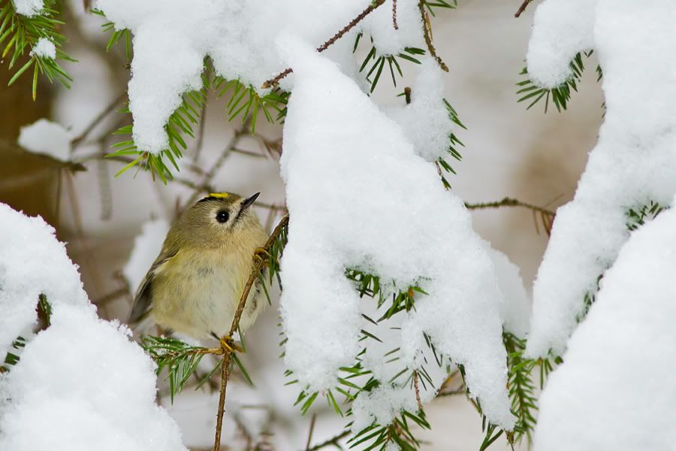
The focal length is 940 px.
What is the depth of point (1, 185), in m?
0.49
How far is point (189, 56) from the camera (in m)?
0.30
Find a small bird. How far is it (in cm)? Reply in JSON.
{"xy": [205, 270], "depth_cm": 41.2}
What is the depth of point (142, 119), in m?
0.29
